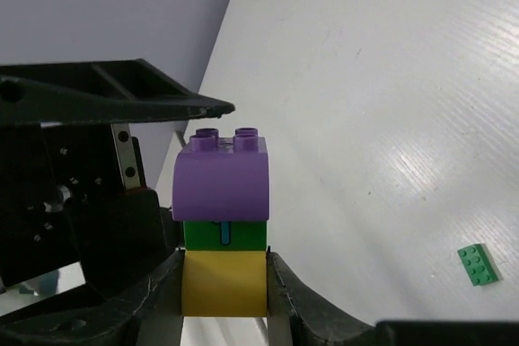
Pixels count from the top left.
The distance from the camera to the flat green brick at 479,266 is 28.3 cm.
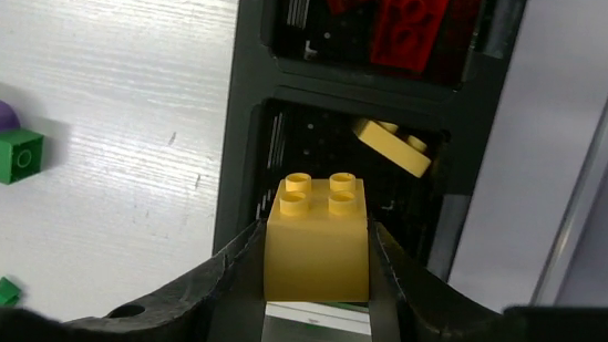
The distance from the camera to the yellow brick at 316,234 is 13.1 cm.
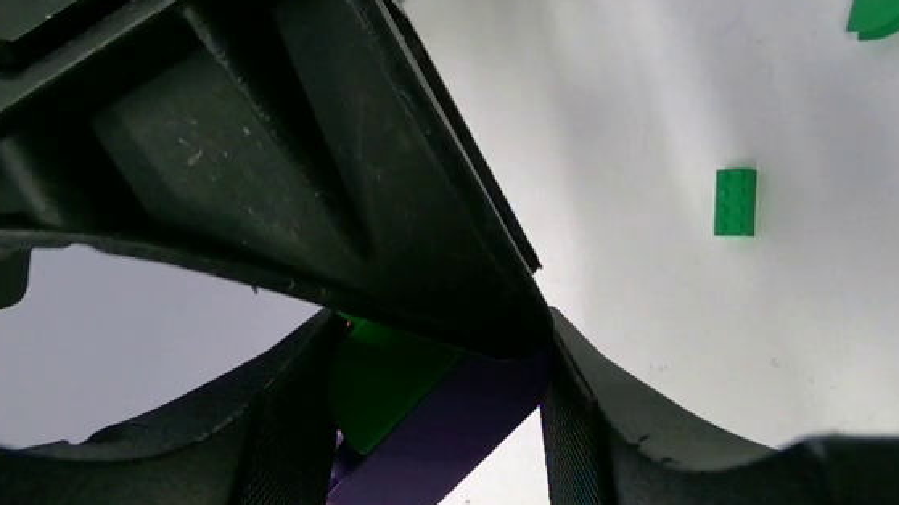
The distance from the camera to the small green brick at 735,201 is 29.2 cm.
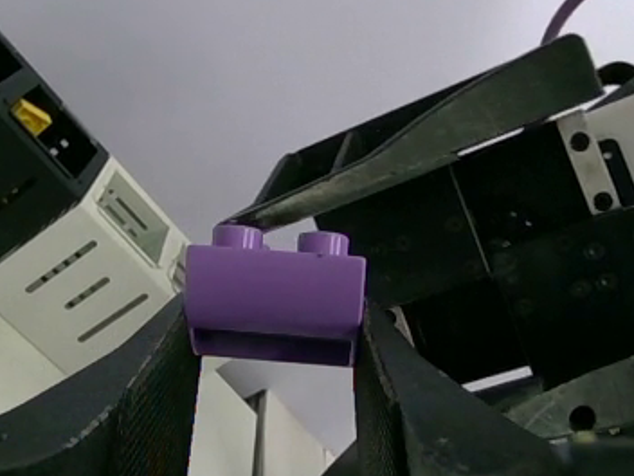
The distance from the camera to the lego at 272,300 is 12.2 cm.
